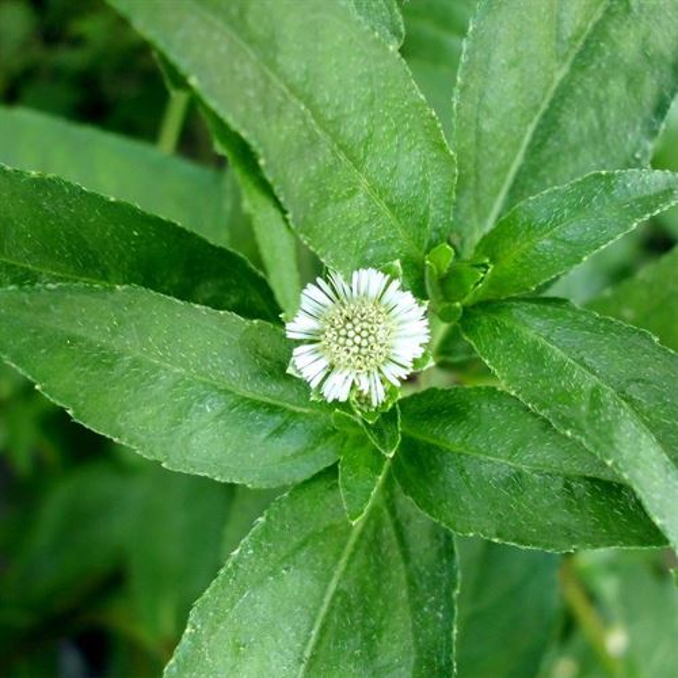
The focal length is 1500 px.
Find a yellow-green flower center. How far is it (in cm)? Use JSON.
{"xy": [357, 335], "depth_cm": 9.3}
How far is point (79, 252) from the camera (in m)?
0.093
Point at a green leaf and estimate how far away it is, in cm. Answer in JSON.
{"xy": [511, 475], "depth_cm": 8.9}
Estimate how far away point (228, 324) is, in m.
0.088
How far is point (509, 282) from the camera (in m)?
0.093
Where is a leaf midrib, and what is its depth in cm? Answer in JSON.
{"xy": [499, 460], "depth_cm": 9.0}
